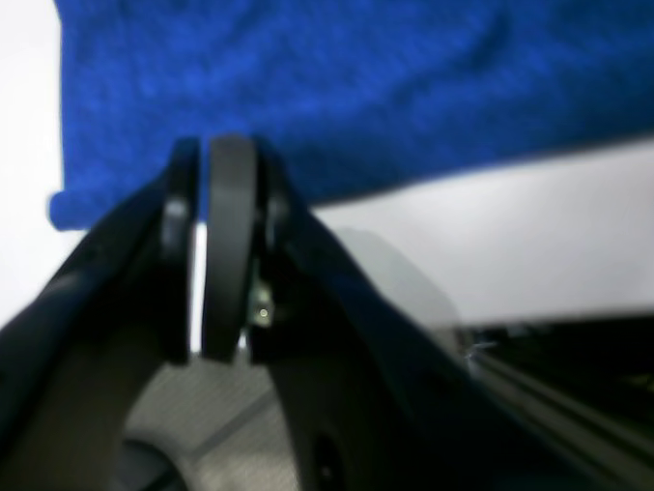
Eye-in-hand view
What is the depth value of pixel <456, 258> in cm? Round it. Reply in plain English. Answer: The depth is 15 centimeters.
What is the depth value of pixel <173, 109> in cm? Round it. Reply in plain English. Answer: The depth is 16 centimeters.
What is the depth value of pixel <350, 240> in cm? Round it. Reply in plain English. Answer: The depth is 15 centimeters.
What is the depth value of pixel <464, 1> in cm? Round it. Reply in plain English. Answer: The depth is 16 centimeters.
